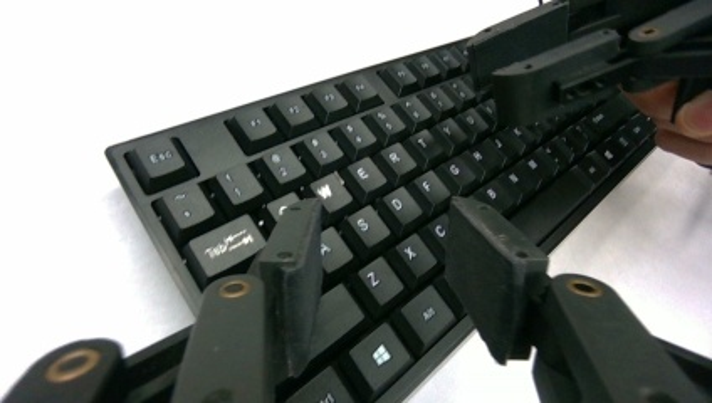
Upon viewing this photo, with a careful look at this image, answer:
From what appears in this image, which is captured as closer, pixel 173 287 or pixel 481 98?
pixel 173 287

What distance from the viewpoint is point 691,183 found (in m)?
0.263

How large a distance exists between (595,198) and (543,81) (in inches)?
3.85

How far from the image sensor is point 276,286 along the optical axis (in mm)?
71

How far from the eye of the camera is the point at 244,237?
12.4cm

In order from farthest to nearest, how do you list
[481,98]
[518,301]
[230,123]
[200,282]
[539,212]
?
[481,98], [539,212], [230,123], [200,282], [518,301]

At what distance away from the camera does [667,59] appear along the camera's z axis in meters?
0.126

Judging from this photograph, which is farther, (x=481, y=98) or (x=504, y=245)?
(x=481, y=98)

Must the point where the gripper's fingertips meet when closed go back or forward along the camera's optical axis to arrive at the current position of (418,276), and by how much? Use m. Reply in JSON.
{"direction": "forward", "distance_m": 0.023}

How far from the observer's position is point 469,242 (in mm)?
88

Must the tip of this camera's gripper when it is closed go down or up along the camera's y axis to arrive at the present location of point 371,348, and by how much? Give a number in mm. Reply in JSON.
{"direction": "down", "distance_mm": 41}

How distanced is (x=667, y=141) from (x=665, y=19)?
70 millimetres

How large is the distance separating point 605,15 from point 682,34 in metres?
0.045

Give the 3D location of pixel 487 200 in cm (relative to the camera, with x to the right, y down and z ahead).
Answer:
(6.0, -0.1, 16.7)

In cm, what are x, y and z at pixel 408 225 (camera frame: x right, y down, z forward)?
(2.1, 1.0, 14.7)

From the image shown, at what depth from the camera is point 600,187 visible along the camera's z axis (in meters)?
0.204

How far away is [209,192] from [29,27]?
0.126 m

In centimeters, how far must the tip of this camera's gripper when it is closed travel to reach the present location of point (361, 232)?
2.6

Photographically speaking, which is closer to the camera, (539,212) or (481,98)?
(539,212)

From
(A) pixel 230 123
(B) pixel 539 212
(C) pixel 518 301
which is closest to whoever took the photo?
(C) pixel 518 301

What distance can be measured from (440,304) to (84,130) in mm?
158

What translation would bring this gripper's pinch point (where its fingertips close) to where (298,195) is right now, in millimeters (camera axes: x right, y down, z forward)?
(-32, -10, 29)

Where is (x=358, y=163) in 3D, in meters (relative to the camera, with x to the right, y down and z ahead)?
(0.001, -0.016, 0.153)

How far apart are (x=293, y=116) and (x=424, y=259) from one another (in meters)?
0.080

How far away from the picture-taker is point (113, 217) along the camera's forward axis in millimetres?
134

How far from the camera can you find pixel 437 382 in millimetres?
138

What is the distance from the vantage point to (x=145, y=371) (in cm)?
6.2
